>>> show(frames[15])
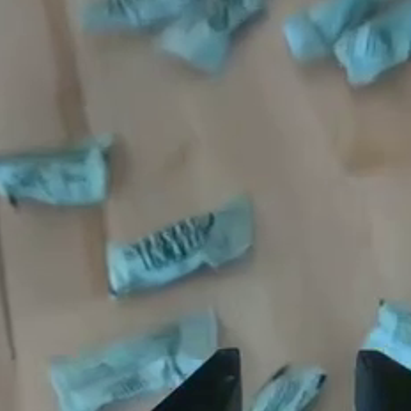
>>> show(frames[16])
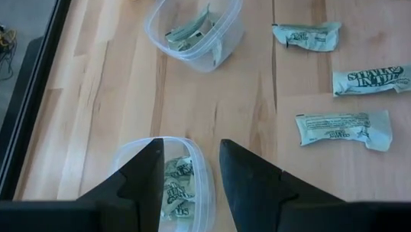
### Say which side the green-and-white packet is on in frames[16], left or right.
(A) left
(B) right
B

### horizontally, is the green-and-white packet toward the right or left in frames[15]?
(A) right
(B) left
B

